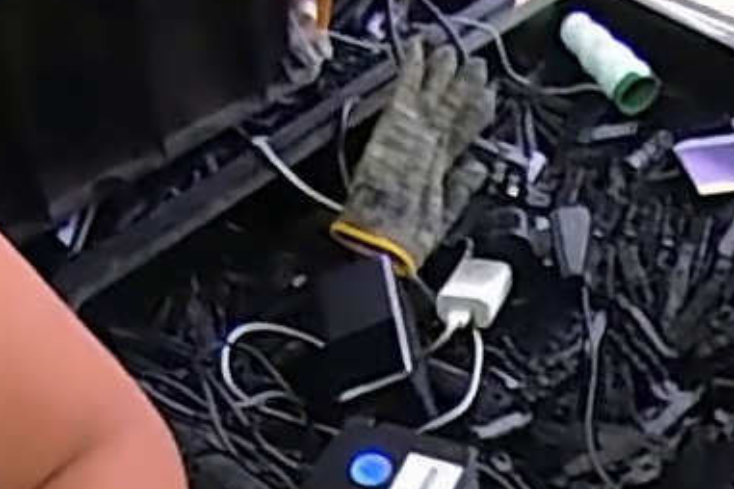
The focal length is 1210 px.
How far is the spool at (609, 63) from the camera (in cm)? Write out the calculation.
Endpoints: (566, 14), (651, 106)
Real span ≈ 11.0 cm
Span in the image = √((651 − 566)² + (106 − 14)²) = 125 px
Distance = focal length × real span / span in the image = 1210 × 11.0 / 125 = 106.5 cm
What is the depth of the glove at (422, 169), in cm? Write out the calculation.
Endpoints: (481, 59), (396, 270)
Real span ≈ 17.3 cm
Span in the image = √((481 − 396)² + (270 − 59)²) = 227 px
Distance = focal length × real span / span in the image = 1210 × 17.3 / 227 = 92.2 cm
